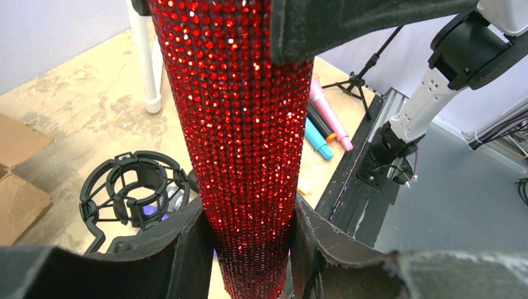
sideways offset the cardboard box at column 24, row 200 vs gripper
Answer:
340 millimetres to the left
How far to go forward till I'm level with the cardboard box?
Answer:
119 millimetres
